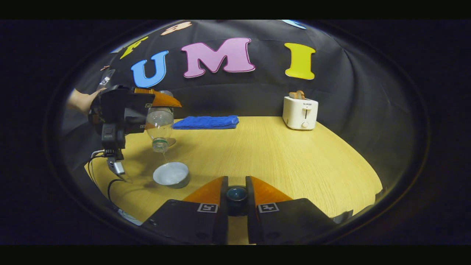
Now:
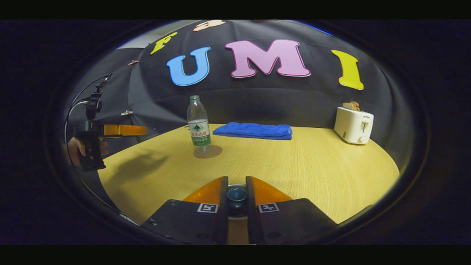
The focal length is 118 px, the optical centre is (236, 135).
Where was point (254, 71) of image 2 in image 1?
[203, 71]
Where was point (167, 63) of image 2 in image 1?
[132, 67]
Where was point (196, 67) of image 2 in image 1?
[155, 70]
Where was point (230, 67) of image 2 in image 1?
[183, 68]
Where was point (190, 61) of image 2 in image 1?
[150, 65]
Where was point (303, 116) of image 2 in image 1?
[250, 106]
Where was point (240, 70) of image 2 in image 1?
[191, 70]
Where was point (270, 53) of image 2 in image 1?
[219, 52]
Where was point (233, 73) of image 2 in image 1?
[185, 74]
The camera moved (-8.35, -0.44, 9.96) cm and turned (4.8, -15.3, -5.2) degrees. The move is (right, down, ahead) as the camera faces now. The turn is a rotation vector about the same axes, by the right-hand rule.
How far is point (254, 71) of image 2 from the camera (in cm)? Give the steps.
In image 1: (203, 71)
Lens distortion: too large to triangulate
Estimated depth: about 52.1 cm
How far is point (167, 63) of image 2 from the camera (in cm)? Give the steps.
In image 1: (132, 67)
Lens distortion: too large to triangulate
Estimated depth: about 58.5 cm
